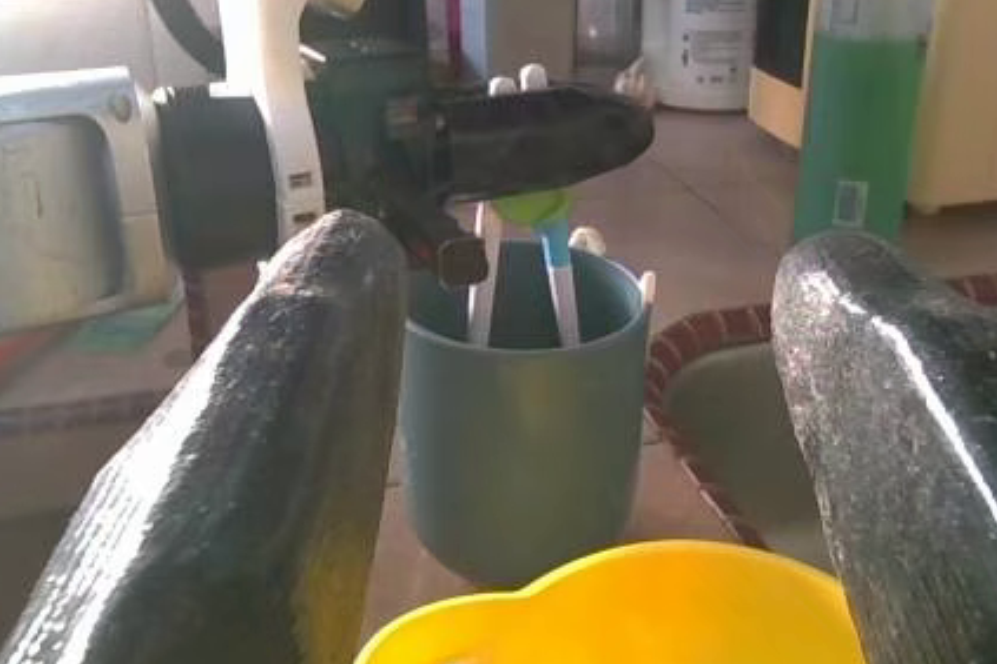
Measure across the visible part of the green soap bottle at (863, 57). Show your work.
Real size ~ 5.6 cm
Edge pixels: (813, 51), (922, 65)
Size in pixels = sqrt((922 - 813)**2 + (65 - 51)**2) = 110 px
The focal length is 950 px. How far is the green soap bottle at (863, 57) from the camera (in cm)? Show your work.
Depth = focal length * real size / size in pixels = 950 * 5.6 / 110 = 48.4 cm
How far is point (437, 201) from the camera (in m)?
0.260
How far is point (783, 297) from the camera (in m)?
0.099
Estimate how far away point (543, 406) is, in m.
0.270
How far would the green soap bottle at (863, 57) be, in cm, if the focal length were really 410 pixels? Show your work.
Depth = focal length * real size / size in pixels = 410 * 5.6 / 110 = 20.9 cm
